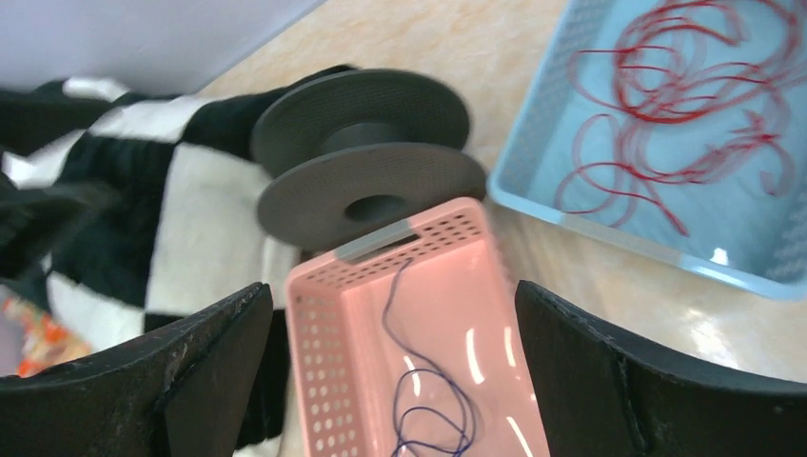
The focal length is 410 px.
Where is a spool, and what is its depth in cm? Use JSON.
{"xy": [351, 168], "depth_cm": 28.7}
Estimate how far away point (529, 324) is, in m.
0.132
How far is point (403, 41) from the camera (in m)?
0.529
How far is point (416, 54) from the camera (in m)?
0.514
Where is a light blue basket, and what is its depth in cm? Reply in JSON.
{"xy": [743, 248], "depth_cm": 31.6}
